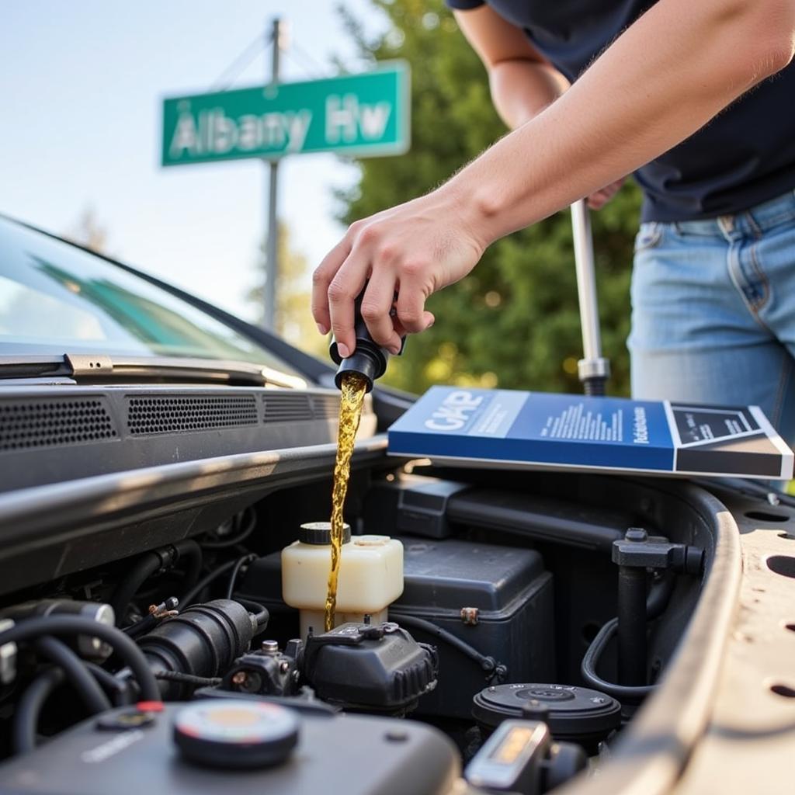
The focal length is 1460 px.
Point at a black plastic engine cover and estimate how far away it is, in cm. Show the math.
Pixel: (369, 666)
Edge pixels: (303, 661), (436, 672)
Size in the image = √((436 - 303)² + (672 - 661)²) = 133 px
Real size ≈ 9.6 cm
Distance from the camera = focal length × real size / size in the image = 1460 × 9.6 / 133 = 105.4 cm
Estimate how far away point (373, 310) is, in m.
1.104
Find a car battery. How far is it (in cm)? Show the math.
Pixel: (457, 607)
Edge pixels: (242, 581), (553, 629)
Size in the image = √((553 - 242)² + (629 - 581)²) = 315 px
Real size ≈ 26.1 cm
Distance from the camera = focal length × real size / size in the image = 1460 × 26.1 / 315 = 121.0 cm
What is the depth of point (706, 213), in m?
1.552
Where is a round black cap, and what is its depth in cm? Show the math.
Pixel: (560, 704)
Edge pixels: (473, 699), (620, 719)
Size in the image = √((620 - 473)² + (719 - 699)²) = 148 px
Real size ≈ 10.4 cm
Distance from the camera = focal length × real size / size in the image = 1460 × 10.4 / 148 = 102.6 cm
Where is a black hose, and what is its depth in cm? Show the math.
Pixel: (453, 642)
Edge pixels: (390, 611), (507, 672)
Size in the image = √((507 - 390)² + (672 - 611)²) = 132 px
Real size ≈ 10.7 cm
Distance from the camera = focal length × real size / size in the image = 1460 × 10.7 / 132 = 118.3 cm
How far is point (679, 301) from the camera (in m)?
1.591
